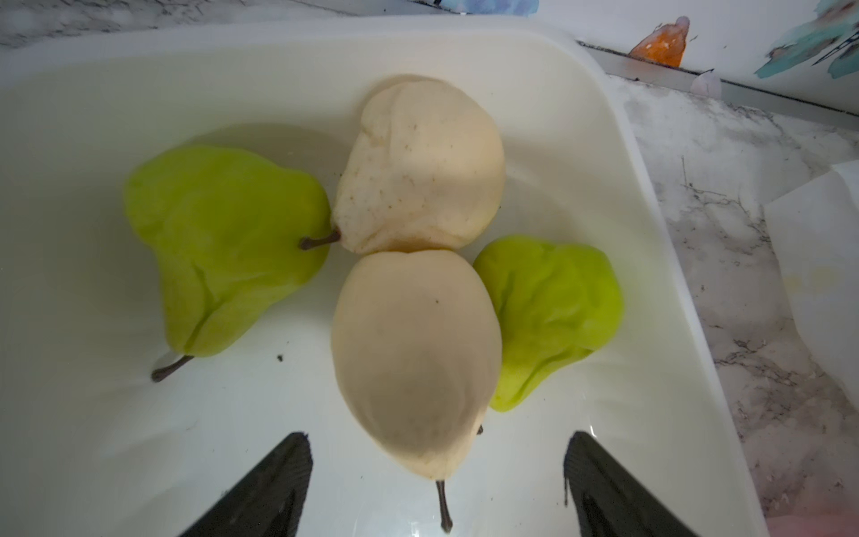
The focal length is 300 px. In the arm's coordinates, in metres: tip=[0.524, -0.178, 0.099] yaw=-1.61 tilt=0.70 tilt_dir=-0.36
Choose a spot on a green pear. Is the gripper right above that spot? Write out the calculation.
Green pear: pixel (222, 211)
Spot straight below the gripper: (429, 438)
Error right in the picture: about -0.074 m
Error up in the picture: about 0.073 m
Picture right, in the arm's axes = (cos(yaw), sin(yaw)) = (cos(-1.61), sin(-1.61)) = (-0.039, -0.999)
Picture up, in the arm's axes = (-sin(yaw), cos(yaw)) = (0.999, -0.039)
Move = error right * picture right + error up * picture up = -0.074 * (-0.039, -0.999) + 0.073 * (0.999, -0.039) = (0.076, 0.071) m
New position = tip + move = (0.524, -0.178) + (0.076, 0.071) = (0.600, -0.107) m
Length of the move = sqrt(0.076^2 + 0.071^2) = 0.104 m
Lined up (within 0.02 m)? 0.104 >= 0.02, so no
